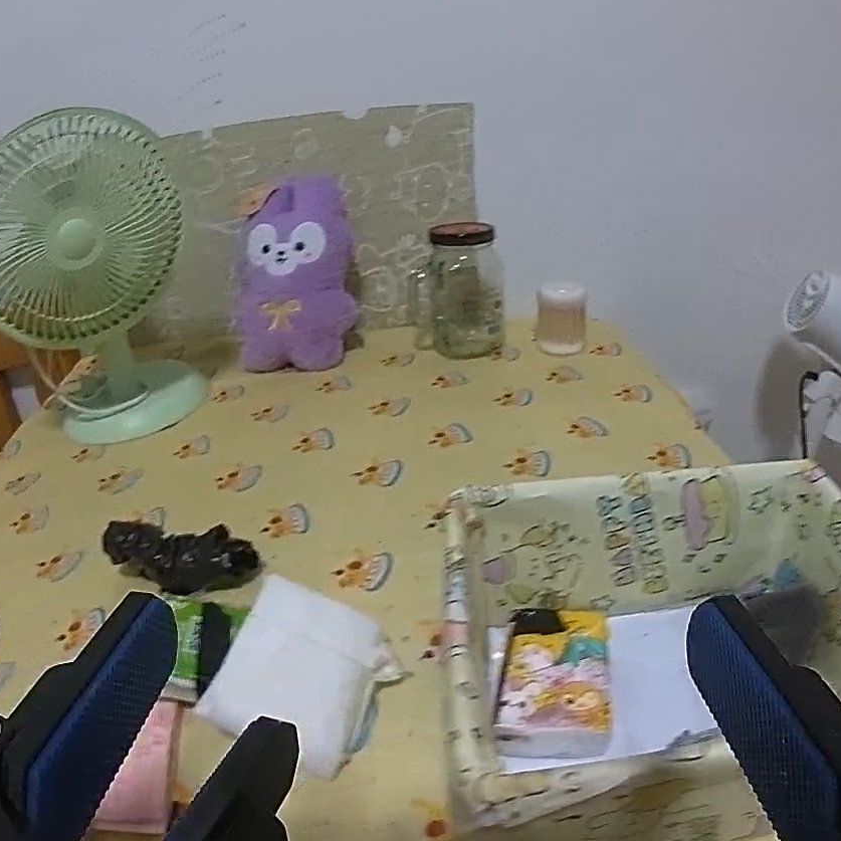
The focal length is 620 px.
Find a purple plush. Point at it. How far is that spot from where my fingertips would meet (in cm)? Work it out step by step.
Where the fingertips would meet: at (435, 594), depth ≈ 12.9 cm
Purple plush: at (292, 314), depth ≈ 65.8 cm
Forward = object depth - fingertip depth = 65.8 - 12.9 = 52.9 cm
Right of the fingertips ≈ -15.1 cm
Down from the fingertips ≈ -15.5 cm
Total distance = sqrt(forward^2 + right^2 + down^2) = sqrt(52.9^2 + (-15.1)^2 + (-15.5)^2) = 57.2 cm
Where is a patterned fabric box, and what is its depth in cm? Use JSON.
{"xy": [616, 546], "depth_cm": 29.4}
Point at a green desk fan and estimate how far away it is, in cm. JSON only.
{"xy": [69, 219], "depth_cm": 43.1}
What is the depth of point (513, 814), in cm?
14.9
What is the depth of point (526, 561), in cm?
29.8
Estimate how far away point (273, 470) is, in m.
0.503
